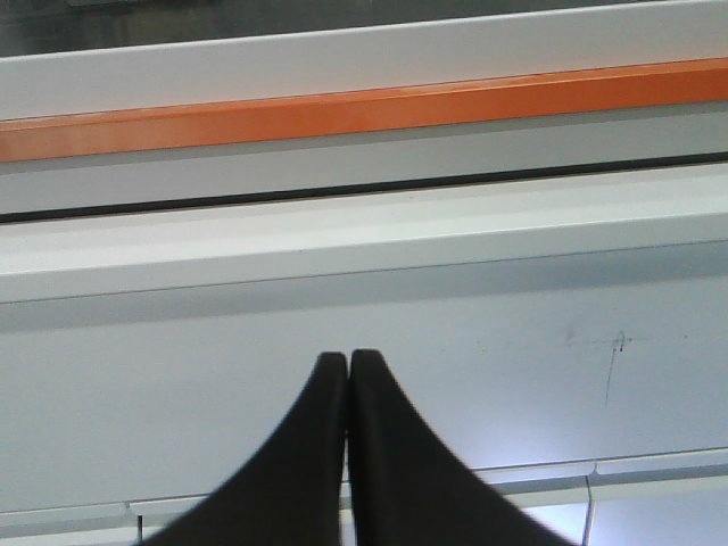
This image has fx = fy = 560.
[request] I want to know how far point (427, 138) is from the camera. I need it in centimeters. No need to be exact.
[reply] 36 cm
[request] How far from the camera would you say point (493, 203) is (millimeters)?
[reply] 354 mm
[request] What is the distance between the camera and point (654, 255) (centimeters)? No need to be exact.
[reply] 35 cm
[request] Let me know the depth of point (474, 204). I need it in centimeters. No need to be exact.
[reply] 35 cm
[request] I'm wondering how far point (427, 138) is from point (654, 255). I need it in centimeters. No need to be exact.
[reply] 16 cm
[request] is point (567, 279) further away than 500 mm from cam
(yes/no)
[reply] no
